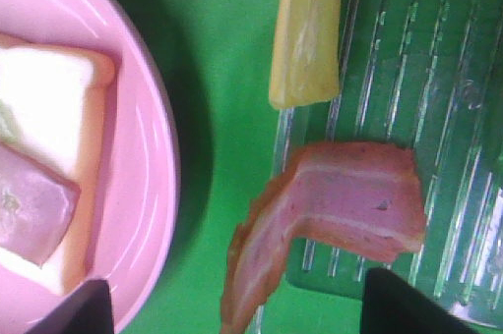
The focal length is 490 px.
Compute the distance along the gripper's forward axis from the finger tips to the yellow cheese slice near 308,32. 0.05 m
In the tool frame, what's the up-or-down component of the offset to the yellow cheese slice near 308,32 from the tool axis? 0.06 m up
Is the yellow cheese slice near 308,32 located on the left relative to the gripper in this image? no
